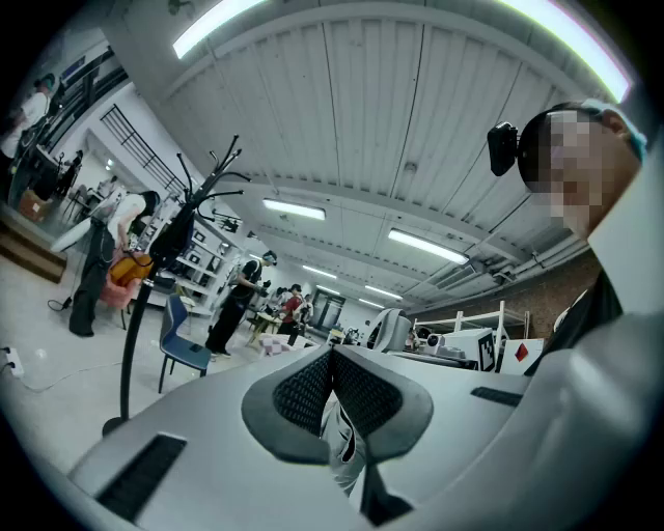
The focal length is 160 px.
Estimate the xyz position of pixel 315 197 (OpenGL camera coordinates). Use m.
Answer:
(-0.253, 1.149, -2.443)

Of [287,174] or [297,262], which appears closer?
[287,174]

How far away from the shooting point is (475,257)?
84.24 inches

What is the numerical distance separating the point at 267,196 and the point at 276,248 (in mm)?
1967

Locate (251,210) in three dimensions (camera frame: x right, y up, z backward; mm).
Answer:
(-2003, 1443, -3567)

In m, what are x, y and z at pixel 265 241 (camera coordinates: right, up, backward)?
(-1.944, 0.769, -4.367)

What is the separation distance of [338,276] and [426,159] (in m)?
3.714

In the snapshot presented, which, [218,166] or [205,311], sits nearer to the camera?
[218,166]

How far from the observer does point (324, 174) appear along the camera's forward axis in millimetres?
1984

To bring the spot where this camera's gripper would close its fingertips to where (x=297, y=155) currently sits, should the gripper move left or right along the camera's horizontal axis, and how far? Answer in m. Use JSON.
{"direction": "left", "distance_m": 0.461}

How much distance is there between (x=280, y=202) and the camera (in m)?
2.341

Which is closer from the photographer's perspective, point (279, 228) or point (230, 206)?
point (230, 206)

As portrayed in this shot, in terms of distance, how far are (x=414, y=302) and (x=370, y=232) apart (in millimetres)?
3002

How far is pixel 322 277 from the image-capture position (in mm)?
4668

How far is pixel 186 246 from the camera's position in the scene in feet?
1.841

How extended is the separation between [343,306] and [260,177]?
379.1 cm

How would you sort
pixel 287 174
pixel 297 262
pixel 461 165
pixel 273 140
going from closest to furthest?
pixel 461 165 → pixel 273 140 → pixel 287 174 → pixel 297 262

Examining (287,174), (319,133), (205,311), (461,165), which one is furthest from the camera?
(205,311)

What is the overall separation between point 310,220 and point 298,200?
1.974ft

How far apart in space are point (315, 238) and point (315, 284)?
1465 millimetres

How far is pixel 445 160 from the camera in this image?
3.854ft

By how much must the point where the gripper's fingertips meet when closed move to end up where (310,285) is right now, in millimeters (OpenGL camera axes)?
(-618, -497, -4481)

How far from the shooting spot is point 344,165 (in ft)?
5.721

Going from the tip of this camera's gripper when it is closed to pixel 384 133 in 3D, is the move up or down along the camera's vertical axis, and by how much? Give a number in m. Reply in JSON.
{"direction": "up", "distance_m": 1.361}

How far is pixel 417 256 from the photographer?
291.4 centimetres

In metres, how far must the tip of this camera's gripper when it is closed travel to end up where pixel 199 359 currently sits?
1.519

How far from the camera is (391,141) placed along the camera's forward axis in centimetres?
125.9
